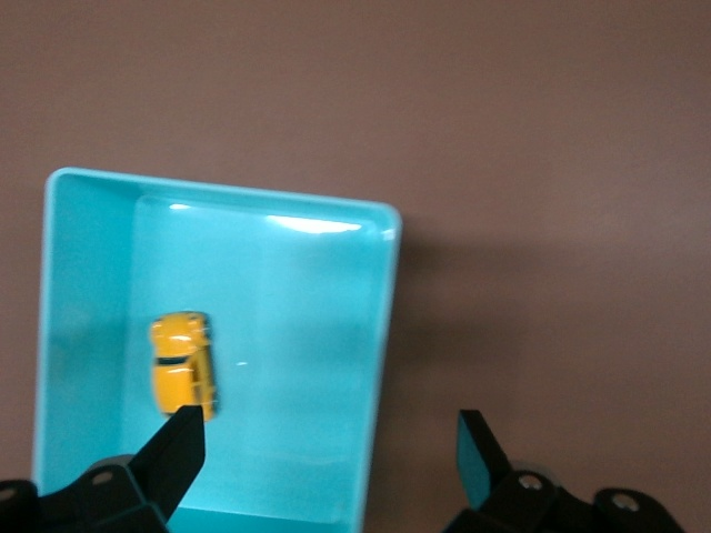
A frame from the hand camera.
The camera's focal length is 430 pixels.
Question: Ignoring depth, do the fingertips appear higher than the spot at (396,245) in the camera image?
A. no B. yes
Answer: A

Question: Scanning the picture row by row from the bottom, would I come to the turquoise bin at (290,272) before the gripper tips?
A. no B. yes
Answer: A

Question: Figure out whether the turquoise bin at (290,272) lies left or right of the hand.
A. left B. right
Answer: A

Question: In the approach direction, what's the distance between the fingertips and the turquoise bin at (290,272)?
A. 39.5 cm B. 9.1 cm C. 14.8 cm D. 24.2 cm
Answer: D

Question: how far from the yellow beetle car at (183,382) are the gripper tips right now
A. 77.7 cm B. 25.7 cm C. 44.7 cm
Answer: B

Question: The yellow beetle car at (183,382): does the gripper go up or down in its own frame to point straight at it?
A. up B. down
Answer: B

